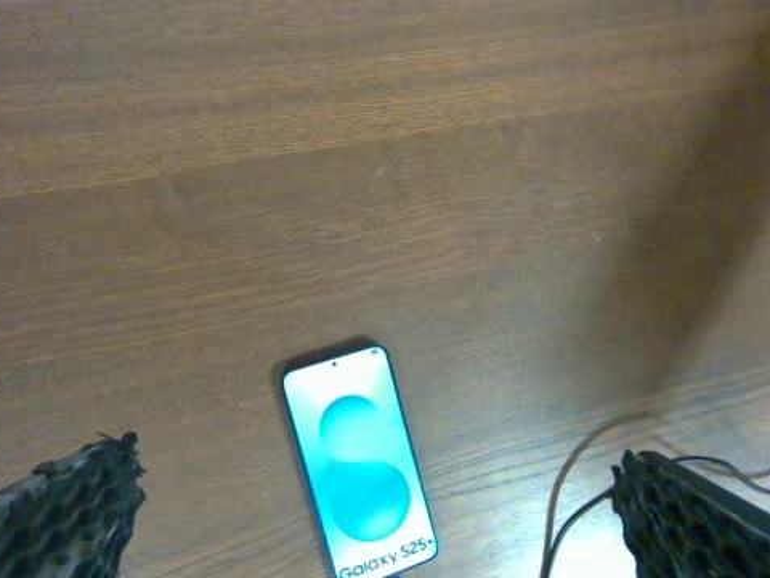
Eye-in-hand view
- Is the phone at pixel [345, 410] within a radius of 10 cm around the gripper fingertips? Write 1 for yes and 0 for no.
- 0
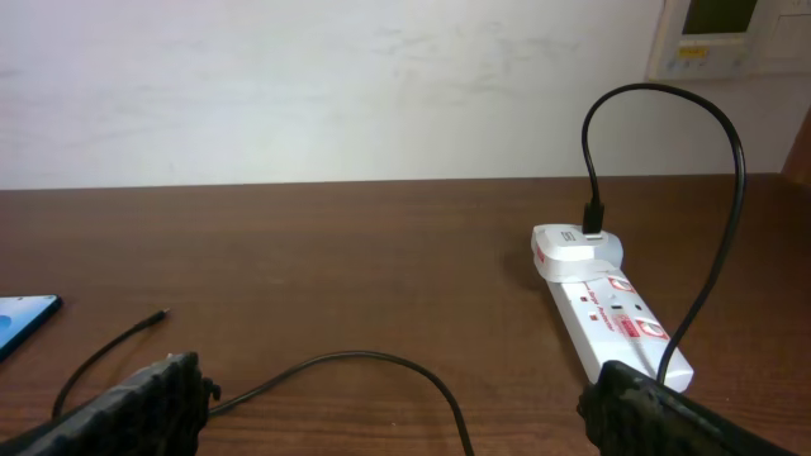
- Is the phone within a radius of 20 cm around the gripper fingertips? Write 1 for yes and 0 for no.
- 0
